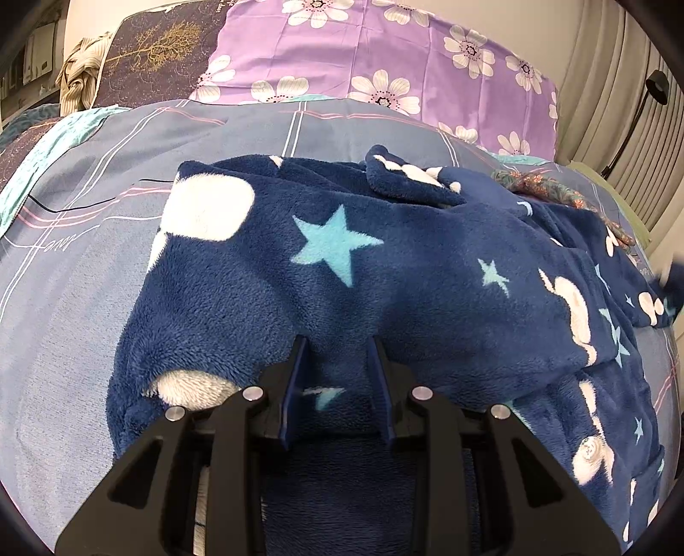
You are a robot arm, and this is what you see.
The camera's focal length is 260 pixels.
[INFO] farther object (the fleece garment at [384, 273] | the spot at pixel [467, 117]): The spot at pixel [467, 117]
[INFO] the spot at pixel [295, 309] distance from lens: 4.5 inches
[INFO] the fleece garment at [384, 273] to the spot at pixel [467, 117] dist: 36.9 inches
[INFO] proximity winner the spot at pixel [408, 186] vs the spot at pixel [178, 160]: The spot at pixel [408, 186]
